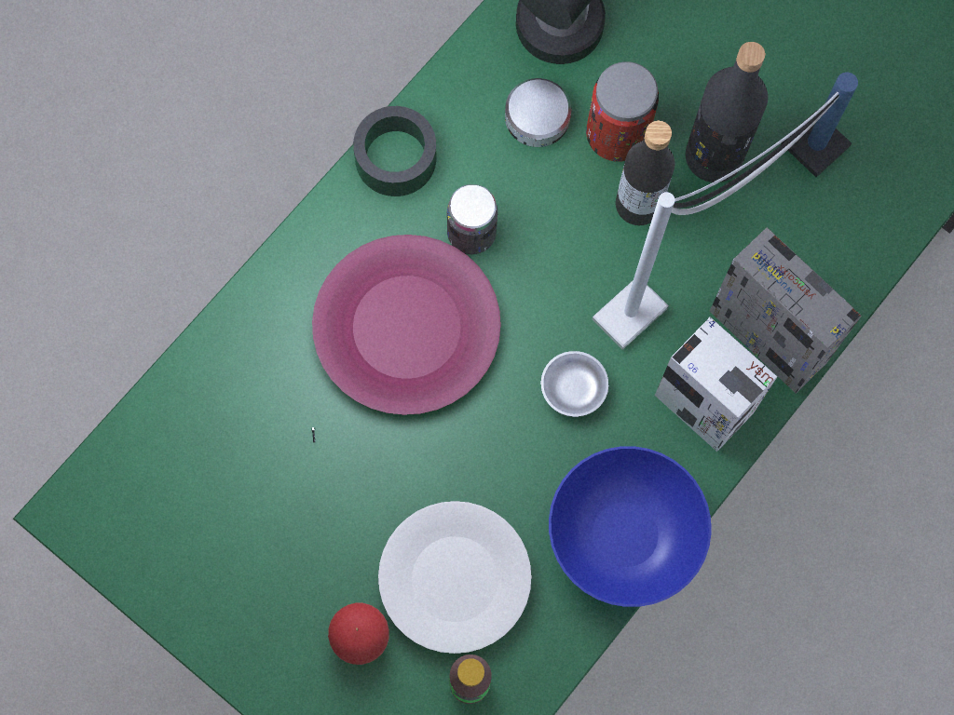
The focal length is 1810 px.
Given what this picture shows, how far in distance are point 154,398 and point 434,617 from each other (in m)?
0.442

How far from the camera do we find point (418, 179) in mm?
2286

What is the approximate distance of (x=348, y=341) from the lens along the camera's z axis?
2.256m

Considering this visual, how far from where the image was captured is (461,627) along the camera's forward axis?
85.00 inches

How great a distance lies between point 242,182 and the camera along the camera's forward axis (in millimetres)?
3333

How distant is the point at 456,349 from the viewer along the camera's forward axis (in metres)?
2.257

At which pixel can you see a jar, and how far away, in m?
(620, 110), 2.204 m

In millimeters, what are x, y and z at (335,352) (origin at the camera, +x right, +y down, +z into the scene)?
(-176, -6, 2246)

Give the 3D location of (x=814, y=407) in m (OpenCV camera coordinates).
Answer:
(0.604, 0.089, 3.231)

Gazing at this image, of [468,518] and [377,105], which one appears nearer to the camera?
[468,518]

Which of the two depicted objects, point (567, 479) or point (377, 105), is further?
point (377, 105)

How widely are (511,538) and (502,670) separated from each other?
15.8 centimetres

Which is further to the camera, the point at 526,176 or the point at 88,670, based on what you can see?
the point at 88,670

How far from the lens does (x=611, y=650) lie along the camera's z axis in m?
3.106

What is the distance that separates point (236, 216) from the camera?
331.4 centimetres

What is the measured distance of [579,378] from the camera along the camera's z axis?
7.383ft

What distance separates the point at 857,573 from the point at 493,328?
117.8cm

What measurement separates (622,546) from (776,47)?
0.703m
